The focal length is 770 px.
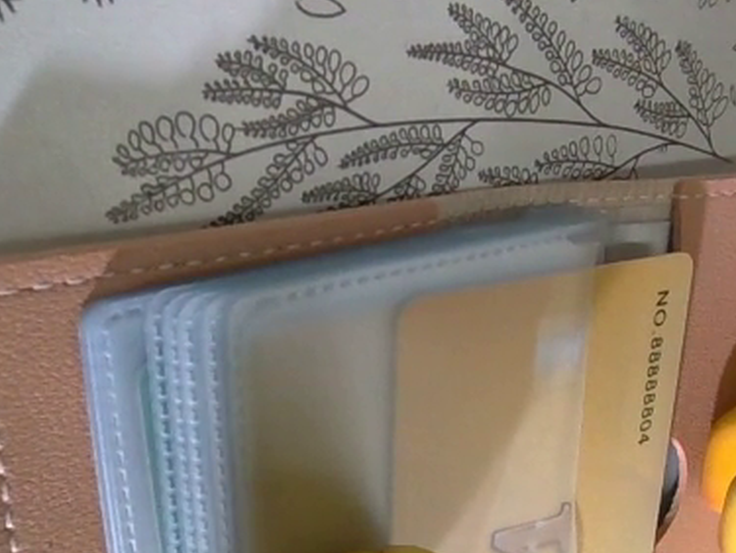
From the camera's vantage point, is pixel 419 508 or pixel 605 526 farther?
pixel 605 526

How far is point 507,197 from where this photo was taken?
0.359 feet

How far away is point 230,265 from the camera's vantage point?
0.083 m

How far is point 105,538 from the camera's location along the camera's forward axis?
0.273ft

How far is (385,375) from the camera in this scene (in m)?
0.087

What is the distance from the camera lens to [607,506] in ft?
0.383

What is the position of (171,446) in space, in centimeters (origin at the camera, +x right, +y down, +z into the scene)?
(-2.1, 1.8, 8.0)

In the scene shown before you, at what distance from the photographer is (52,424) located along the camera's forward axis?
0.077m

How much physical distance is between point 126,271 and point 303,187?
0.024 metres

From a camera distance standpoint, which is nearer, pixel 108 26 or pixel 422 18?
pixel 108 26

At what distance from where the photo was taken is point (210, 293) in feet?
0.251

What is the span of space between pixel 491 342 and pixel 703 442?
0.060 meters

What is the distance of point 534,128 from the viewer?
0.111 metres

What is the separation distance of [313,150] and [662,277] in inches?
2.20

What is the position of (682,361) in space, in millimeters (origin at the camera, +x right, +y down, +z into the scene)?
(50, 14, 120)
